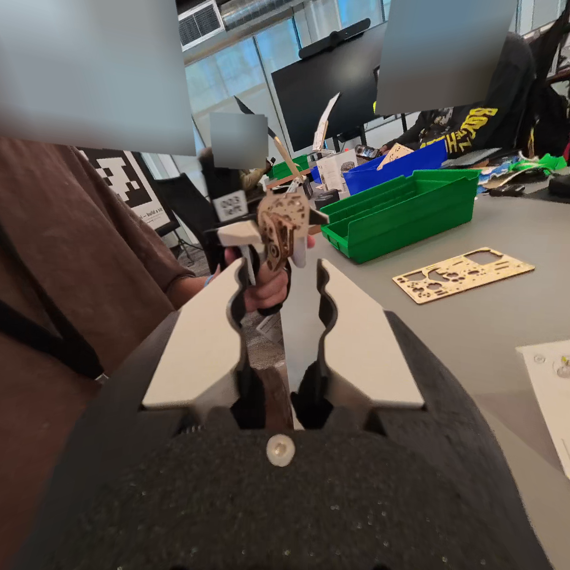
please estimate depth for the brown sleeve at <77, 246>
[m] I'd estimate 0.233 metres.
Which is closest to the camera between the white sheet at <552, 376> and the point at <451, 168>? That's the white sheet at <552, 376>.
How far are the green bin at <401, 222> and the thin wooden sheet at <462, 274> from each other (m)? Roughly 0.164 metres in a straight line.
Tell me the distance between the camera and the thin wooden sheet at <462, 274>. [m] Close to 0.382 metres.
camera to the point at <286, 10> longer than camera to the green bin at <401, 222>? Yep.
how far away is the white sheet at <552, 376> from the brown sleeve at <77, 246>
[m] Estimated: 0.417 metres.
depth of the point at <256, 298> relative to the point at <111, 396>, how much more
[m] Approximately 0.214 metres.
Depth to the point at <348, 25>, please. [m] Roughly 3.876 metres.
